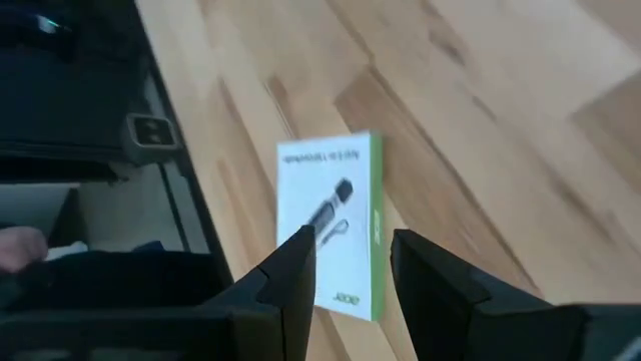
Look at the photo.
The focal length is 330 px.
Tell the distance of the fingers tips to the box at 331,176. Measure in centimetres. about 11.4 cm
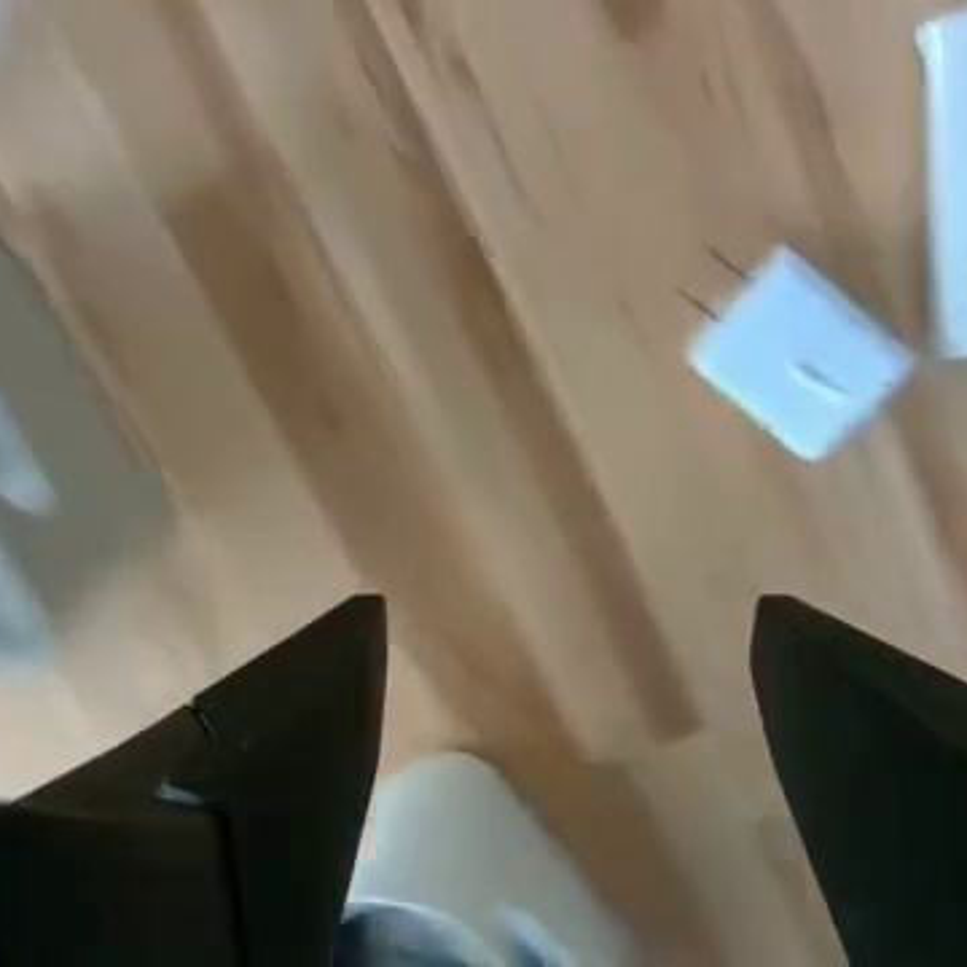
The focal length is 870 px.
Tell the distance of the fingers tips to the white plug cube at 793,350. Measure in centimetres. about 14.1 cm
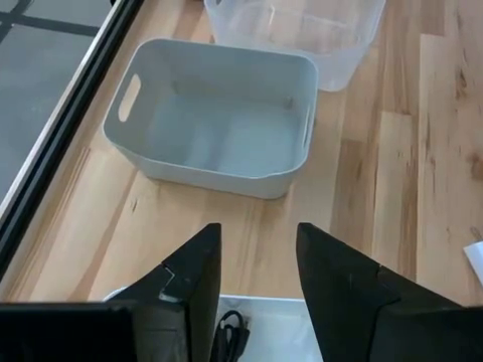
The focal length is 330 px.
Tell the distance of the fingers tips to the white handled bin at 211,132. Measure in centimetres. about 29.3 cm
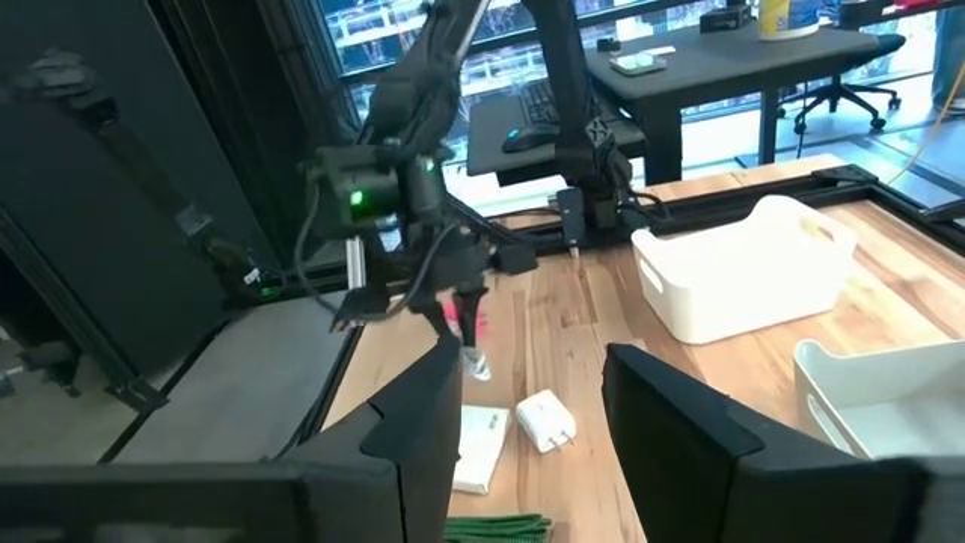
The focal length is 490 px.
Tell the distance of the fingers tips to the white box at 879,398. Measure in centimetres. about 43.5 cm
